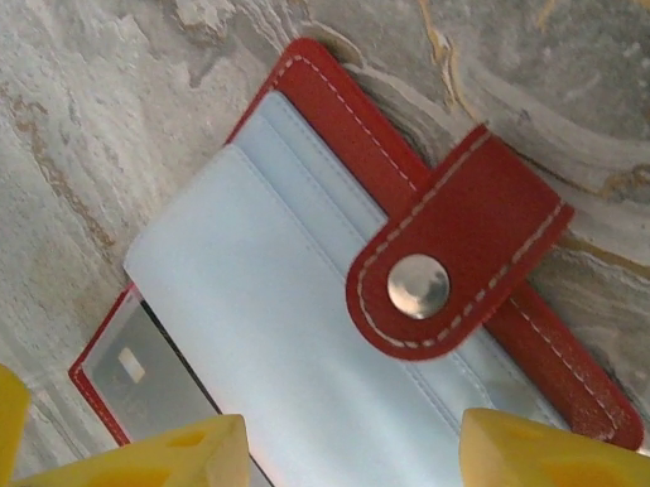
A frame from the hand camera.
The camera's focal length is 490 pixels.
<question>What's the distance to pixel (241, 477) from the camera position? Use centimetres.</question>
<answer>about 9 cm</answer>
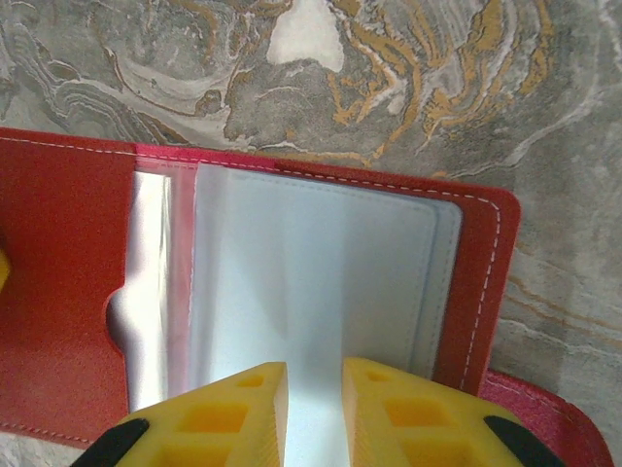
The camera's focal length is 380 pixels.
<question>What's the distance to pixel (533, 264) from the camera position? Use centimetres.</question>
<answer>about 8 cm</answer>
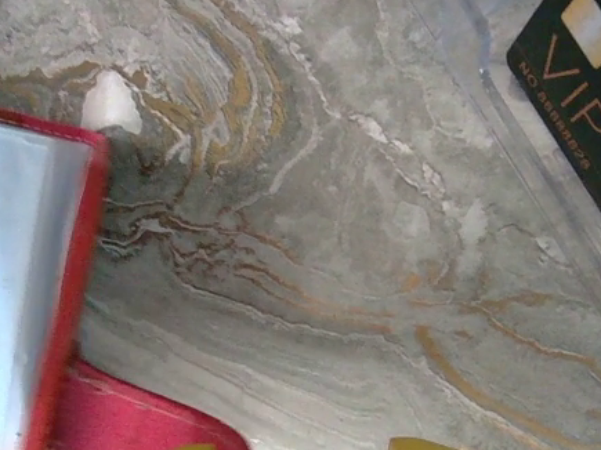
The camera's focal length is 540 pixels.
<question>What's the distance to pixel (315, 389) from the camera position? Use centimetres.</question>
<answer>about 13 cm</answer>
